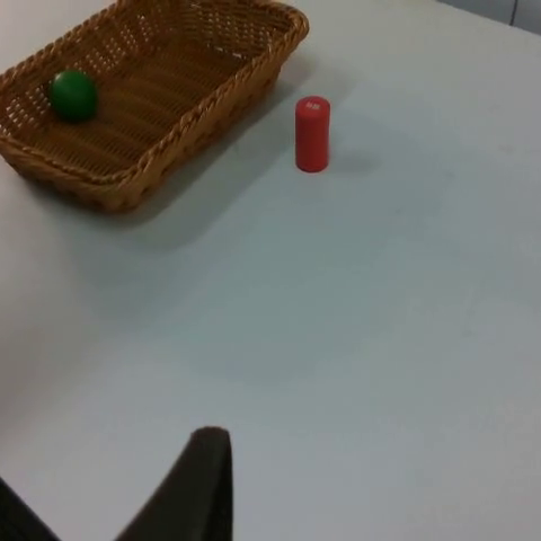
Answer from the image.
Checking: how far is the basket at pixel (127, 186) from my camera right now (inches)? Round it. Answer in a sentence.
Answer: The camera is separated from the basket at pixel (127, 186) by 21 inches.
Length of the cylinder at pixel (312, 134) (inches)? Round it. Answer in a sentence.
Answer: At full length, the cylinder at pixel (312, 134) measures close to 3 inches.
What's the grasp width for the cylinder at pixel (312, 134) (inches)? Round it. Answer in a sentence.
Answer: A gripper closing on the cylinder at pixel (312, 134) needs an opening of about 1 inch.
How far is the cylinder at pixel (312, 134) from where the picture was taken (inches)? Round it. Answer in a sentence.
Answer: From the viewpoint of this photo, the cylinder at pixel (312, 134) is 23 inches away.
Estimate the true distance between the ball at pixel (73, 95) and the basket at pixel (127, 186). (in inches) Round it. Answer in a sentence.
Answer: The basket at pixel (127, 186) lies at a distance from the ball at pixel (73, 95) of about 6 inches.
